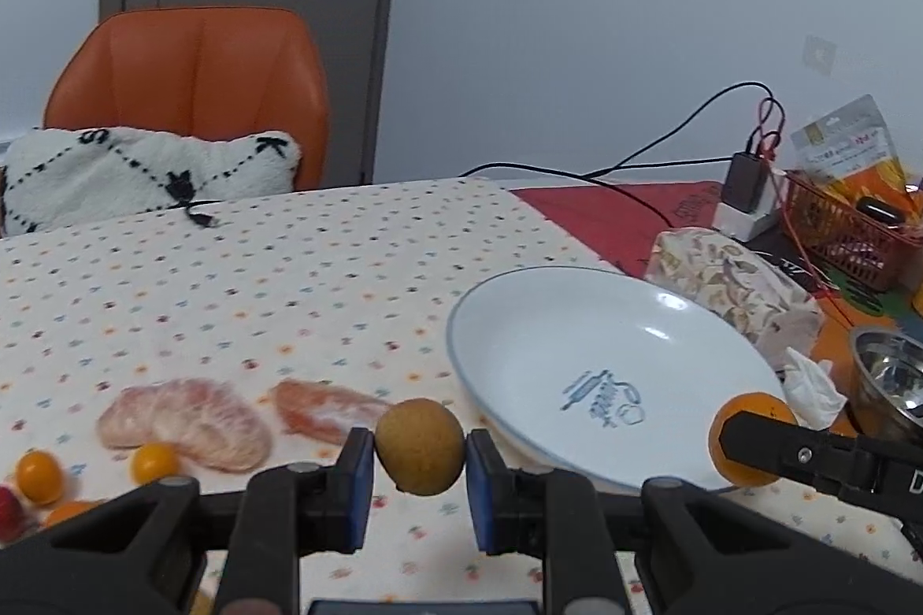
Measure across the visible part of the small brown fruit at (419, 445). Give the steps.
Actual size ≈ 2.5 cm
Endpoints: (419, 398), (419, 494)
Size in the image = 494 - 398 = 96 px
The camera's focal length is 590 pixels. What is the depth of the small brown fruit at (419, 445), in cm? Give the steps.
Distance = focal length × actual size / size in the image = 590 × 2.5 / 96 = 15.4 cm
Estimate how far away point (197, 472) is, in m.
0.257
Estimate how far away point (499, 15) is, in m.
1.269
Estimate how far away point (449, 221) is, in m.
0.539
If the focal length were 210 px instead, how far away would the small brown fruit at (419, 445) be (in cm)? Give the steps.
Distance = focal length × actual size / size in the image = 210 × 2.5 / 96 = 5.5 cm
